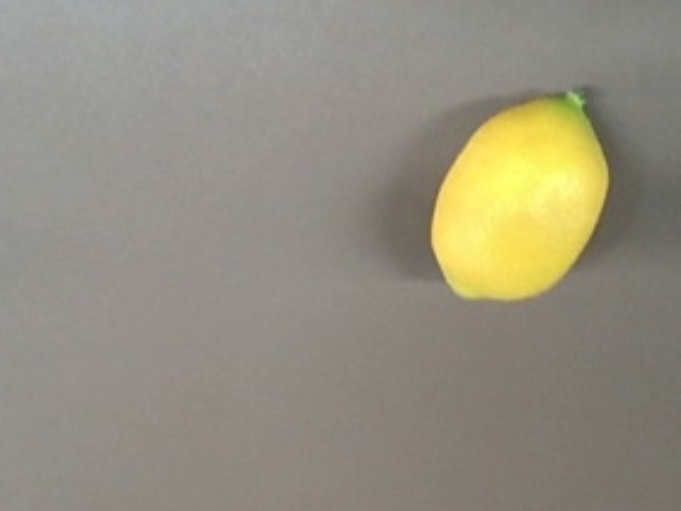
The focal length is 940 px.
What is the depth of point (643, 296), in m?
0.424
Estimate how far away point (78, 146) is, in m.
0.437
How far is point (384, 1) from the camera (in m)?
0.397
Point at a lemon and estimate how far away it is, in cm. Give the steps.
Location: (524, 190)
Edges: (433, 235), (607, 169)
Span in the image = sqrt((607 - 433)^2 + (235 - 169)^2) = 186 px
Actual span: about 7.3 cm
Distance from the camera = focal length * actual span / span in the image = 940 * 7.3 / 186 = 36.9 cm
